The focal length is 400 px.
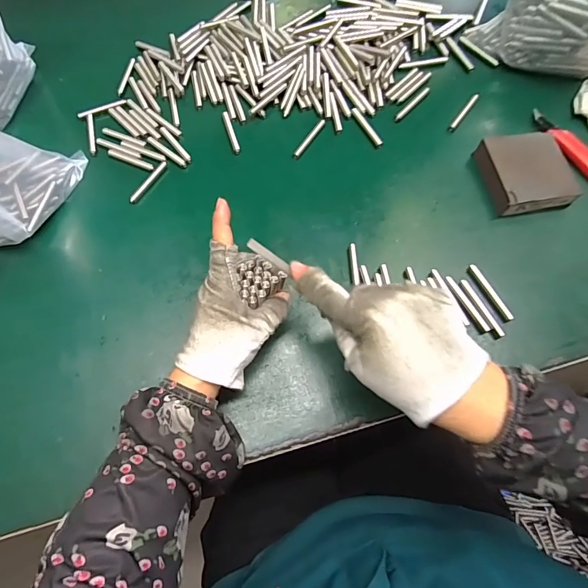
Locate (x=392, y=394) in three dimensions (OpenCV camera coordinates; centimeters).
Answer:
(6.0, 6.2, 26.1)

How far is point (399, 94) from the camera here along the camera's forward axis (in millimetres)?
469

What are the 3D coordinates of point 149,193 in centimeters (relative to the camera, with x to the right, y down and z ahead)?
(-16.0, -11.0, 41.8)

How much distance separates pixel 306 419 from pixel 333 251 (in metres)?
0.16

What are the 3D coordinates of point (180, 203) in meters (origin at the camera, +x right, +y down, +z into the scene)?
(-0.123, -0.099, 0.416)

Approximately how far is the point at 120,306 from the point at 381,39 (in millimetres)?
447

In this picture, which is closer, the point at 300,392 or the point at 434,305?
the point at 434,305

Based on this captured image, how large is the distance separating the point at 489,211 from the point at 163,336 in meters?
0.35

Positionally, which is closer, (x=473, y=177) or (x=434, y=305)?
(x=434, y=305)

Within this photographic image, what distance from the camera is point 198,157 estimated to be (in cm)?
43.4

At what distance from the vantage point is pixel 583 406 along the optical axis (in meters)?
0.27

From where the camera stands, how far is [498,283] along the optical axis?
39.1cm

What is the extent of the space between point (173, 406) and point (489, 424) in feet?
0.67

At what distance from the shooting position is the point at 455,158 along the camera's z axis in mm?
456

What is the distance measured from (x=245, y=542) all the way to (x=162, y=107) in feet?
1.60

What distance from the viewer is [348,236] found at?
1.343 feet

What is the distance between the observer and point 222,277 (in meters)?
0.31

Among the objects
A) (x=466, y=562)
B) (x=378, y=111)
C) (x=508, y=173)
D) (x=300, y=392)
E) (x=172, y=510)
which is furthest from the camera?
(x=378, y=111)

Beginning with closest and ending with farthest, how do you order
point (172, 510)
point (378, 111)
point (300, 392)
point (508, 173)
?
point (172, 510), point (300, 392), point (508, 173), point (378, 111)

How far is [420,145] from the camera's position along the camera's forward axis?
452 millimetres

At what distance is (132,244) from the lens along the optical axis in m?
0.40

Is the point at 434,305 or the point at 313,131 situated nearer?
the point at 434,305

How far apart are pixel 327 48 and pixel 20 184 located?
392mm
